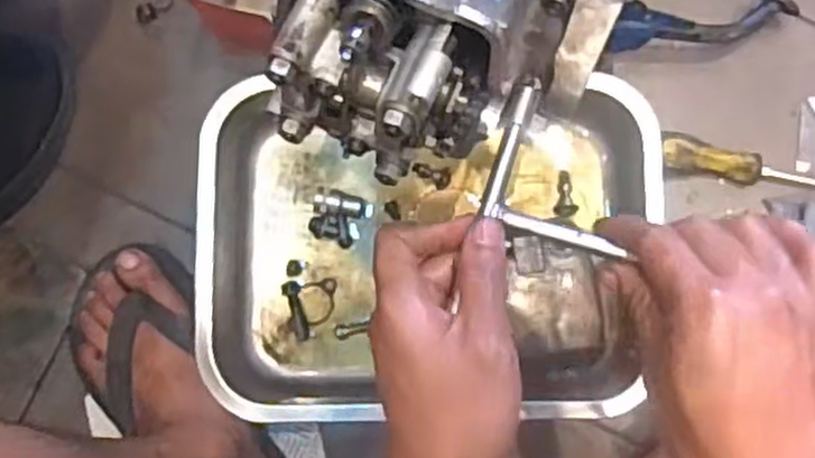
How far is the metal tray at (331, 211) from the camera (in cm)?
64.1
